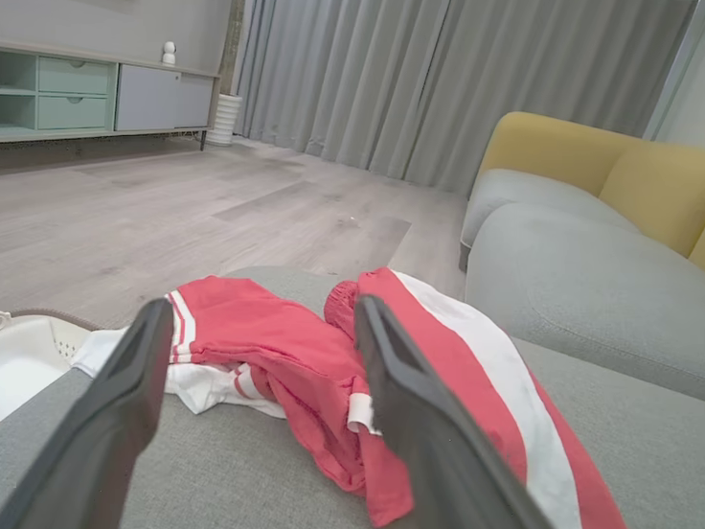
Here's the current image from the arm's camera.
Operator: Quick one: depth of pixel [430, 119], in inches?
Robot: Roughly 150.2 inches from the viewpoint.
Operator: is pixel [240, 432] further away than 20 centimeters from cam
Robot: yes
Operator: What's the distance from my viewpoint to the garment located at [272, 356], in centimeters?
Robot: Its depth is about 29.0 centimeters.
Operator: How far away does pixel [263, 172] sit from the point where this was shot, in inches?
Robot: Pixel [263, 172] sits about 114.9 inches away.
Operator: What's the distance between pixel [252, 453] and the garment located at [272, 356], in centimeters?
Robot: 6.2 centimeters or so.
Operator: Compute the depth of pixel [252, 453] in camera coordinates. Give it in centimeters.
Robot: Maybe 28.3 centimeters.
